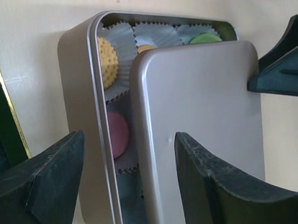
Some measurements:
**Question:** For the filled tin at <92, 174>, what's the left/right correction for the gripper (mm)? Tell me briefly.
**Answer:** Looks like 32 mm to the left.

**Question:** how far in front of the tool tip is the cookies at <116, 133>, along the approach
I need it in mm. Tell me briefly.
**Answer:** Estimated 46 mm.

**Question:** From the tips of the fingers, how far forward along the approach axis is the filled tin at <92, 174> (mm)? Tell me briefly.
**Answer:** 16 mm along the approach axis.

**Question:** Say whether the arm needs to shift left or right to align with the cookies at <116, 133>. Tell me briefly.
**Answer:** Left for the cookies at <116, 133>.

